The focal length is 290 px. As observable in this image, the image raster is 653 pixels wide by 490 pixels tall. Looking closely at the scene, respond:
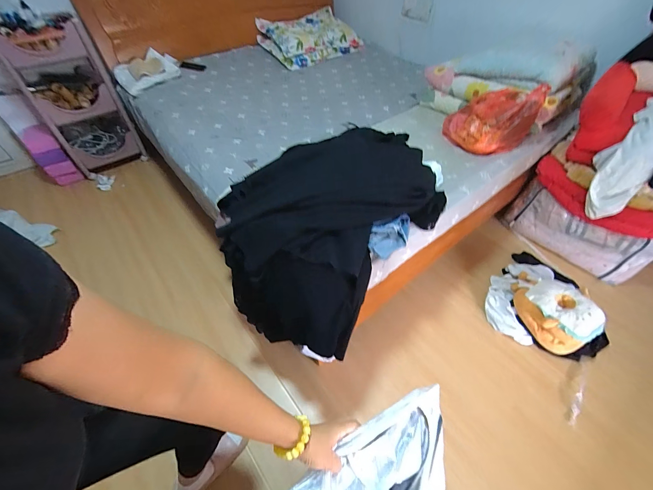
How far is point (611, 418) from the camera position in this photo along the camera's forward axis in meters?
1.048

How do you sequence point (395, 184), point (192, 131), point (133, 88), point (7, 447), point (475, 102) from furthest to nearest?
1. point (133, 88)
2. point (192, 131)
3. point (475, 102)
4. point (395, 184)
5. point (7, 447)

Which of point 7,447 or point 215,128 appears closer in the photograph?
point 7,447

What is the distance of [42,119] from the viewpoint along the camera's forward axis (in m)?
1.845

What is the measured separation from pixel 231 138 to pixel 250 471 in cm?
142.2

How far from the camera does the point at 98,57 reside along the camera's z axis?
193.9 centimetres

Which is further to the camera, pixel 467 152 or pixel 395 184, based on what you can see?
pixel 467 152

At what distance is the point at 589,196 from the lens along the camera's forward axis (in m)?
1.176

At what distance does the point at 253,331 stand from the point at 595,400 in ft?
4.494

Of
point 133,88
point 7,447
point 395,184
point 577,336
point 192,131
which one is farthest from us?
point 133,88

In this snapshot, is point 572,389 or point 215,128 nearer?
point 572,389

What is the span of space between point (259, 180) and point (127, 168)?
5.330 feet

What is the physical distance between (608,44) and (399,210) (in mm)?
1318

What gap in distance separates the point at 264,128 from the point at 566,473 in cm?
181.2

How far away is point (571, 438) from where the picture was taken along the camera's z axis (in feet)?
3.264

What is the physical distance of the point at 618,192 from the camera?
1116 mm

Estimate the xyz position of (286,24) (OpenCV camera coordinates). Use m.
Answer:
(-0.291, -1.614, 2.115)

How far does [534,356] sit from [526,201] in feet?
2.415

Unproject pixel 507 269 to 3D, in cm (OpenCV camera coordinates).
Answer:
(87.6, 11.7, 139.5)

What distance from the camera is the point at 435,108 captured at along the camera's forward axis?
1491 mm

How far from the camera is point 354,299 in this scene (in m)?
0.791

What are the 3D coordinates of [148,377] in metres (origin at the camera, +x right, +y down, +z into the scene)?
(-0.185, 0.138, 0.301)

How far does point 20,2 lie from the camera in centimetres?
164.0
